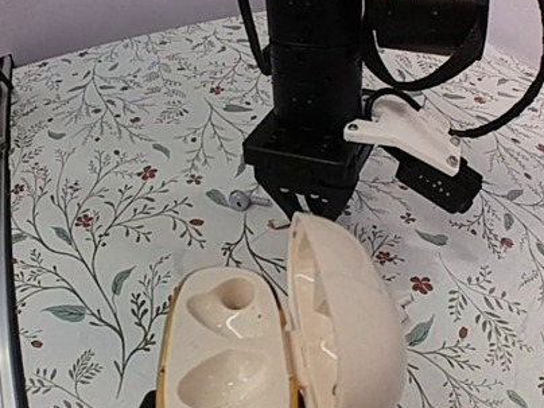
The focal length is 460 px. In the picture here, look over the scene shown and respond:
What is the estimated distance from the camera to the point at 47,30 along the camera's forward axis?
642 millimetres

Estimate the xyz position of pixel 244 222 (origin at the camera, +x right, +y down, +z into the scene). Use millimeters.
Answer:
(-22, 15, 363)

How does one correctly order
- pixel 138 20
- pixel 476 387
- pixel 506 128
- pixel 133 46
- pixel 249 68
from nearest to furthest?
pixel 476 387
pixel 506 128
pixel 249 68
pixel 133 46
pixel 138 20

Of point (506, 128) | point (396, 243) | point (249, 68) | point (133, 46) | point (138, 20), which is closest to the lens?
point (396, 243)

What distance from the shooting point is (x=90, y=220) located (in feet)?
1.186

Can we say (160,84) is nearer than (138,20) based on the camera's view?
Yes

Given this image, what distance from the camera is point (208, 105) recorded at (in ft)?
1.638

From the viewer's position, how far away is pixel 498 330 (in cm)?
28.7

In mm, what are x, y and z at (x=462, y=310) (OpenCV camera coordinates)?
(135, 75, 300)

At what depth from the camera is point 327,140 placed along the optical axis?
0.275 m

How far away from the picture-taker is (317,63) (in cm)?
24.4

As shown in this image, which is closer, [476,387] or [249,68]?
[476,387]

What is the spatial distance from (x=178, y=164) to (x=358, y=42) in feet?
0.745

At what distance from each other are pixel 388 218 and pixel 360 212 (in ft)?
0.079

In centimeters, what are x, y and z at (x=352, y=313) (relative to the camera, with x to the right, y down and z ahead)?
(1.2, 1.6, 6.4)

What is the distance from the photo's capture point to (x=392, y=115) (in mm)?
277

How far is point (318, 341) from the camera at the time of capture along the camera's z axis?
76 millimetres

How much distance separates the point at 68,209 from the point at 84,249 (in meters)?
0.055

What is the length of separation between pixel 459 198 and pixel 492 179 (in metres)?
0.167

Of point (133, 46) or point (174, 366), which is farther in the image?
point (133, 46)

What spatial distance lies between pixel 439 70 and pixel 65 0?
2.058 ft

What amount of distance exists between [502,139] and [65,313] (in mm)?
452

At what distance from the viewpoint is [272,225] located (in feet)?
1.188
